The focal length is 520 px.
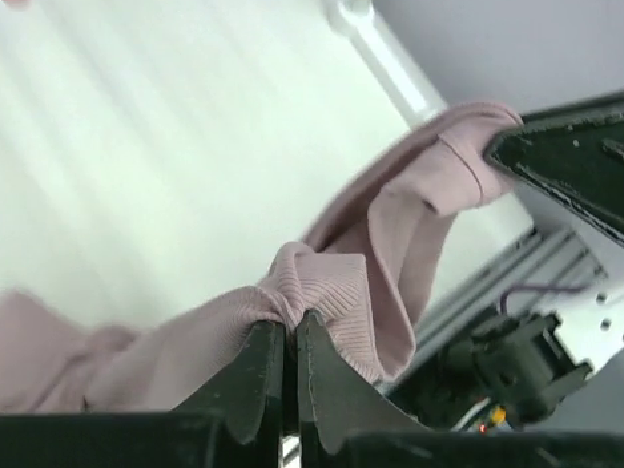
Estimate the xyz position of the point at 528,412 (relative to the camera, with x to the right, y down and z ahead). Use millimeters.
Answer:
(185, 153, 443)

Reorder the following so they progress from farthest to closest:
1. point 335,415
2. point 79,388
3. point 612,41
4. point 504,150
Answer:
point 612,41, point 79,388, point 504,150, point 335,415

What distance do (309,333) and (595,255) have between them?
72.4 cm

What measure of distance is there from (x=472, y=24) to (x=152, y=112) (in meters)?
0.45

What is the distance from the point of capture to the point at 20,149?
474mm

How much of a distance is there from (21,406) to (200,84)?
1.238ft

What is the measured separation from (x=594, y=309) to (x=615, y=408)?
0.978ft

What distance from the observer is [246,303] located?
14.2 cm

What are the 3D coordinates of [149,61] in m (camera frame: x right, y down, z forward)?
(-0.179, -0.190, 0.572)

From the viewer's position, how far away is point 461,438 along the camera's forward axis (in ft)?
0.11

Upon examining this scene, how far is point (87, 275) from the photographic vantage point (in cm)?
45.4

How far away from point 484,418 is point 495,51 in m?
0.47

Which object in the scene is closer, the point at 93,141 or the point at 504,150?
the point at 504,150

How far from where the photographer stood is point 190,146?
21.65 inches

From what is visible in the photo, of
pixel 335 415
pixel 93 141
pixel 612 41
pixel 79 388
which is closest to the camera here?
pixel 335 415

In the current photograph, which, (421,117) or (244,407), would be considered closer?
(244,407)

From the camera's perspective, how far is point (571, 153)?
0.18 m

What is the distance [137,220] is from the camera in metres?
0.49

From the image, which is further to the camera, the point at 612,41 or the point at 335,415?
the point at 612,41

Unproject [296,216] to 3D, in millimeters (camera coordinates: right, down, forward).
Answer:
(-18, -19, 569)

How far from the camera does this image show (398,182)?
0.20m

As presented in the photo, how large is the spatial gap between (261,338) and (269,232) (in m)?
0.43

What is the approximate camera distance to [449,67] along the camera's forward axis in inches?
30.28
